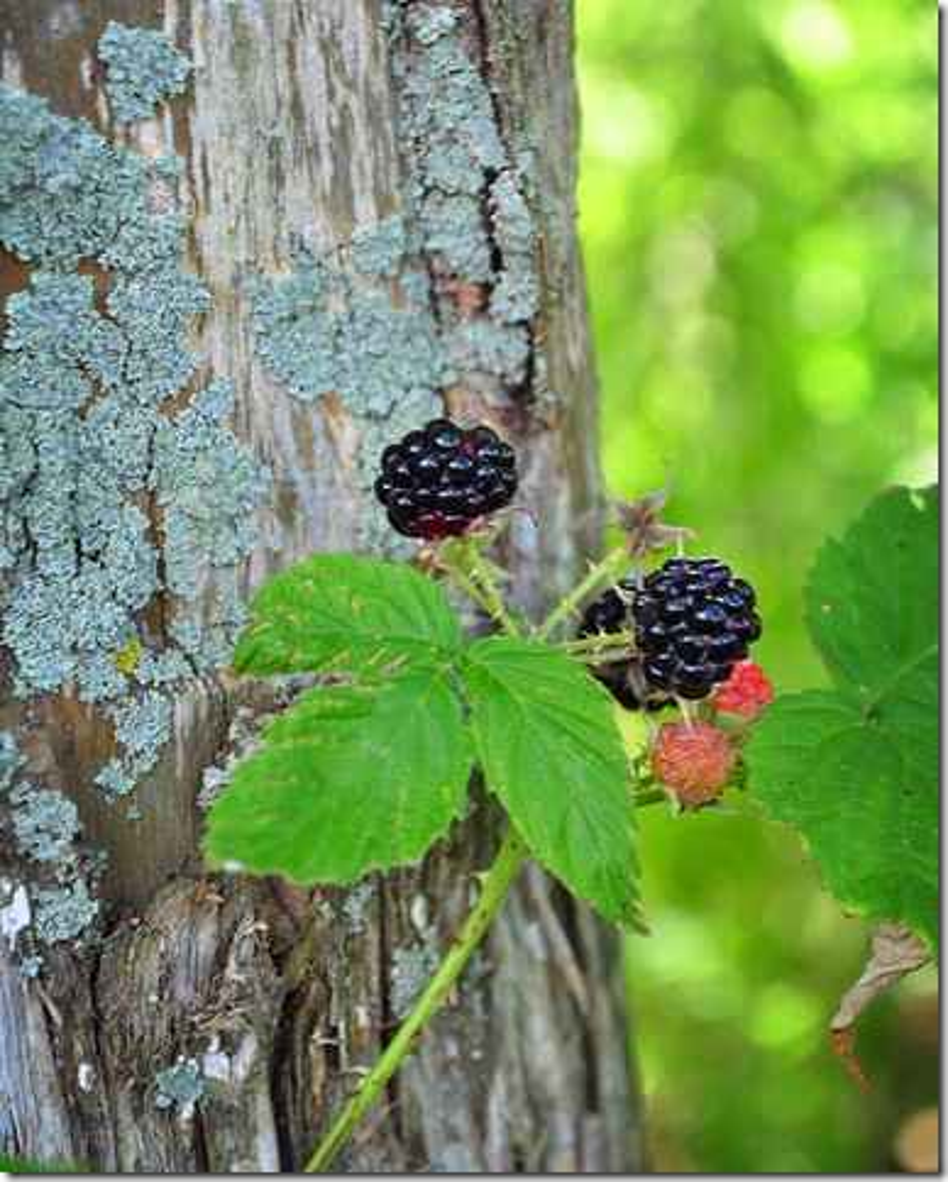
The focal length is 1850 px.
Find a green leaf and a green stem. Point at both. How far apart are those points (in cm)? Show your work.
Green leaf: at (868, 719), depth ≈ 21.8 cm
Green stem: at (426, 1000), depth ≈ 21.6 cm
Difference across the image ≈ 6.1 cm
Depth difference = 21.8 − 21.6 = 0.2 cm
Distance = √(difference across the image² + depth difference²) = √(6.1² + 0.2²) = 6.1 cm
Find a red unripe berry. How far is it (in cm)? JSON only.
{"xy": [692, 760], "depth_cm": 20.8}
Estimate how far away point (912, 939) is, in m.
0.209
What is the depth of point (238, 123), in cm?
21.2
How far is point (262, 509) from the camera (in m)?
0.223
